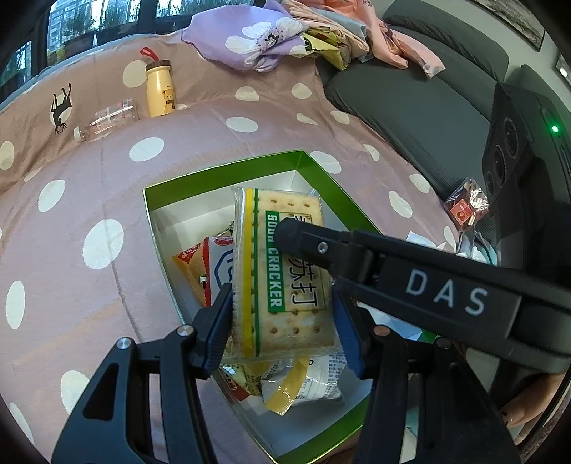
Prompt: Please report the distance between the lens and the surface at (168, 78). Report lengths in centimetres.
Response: 34.5

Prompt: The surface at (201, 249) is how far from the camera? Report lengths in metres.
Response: 0.193

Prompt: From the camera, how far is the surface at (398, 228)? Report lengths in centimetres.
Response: 36.3

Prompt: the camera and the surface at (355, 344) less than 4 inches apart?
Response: Yes

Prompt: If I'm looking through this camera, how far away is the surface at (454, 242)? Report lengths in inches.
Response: 16.3

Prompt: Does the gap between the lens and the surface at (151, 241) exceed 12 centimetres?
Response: Yes

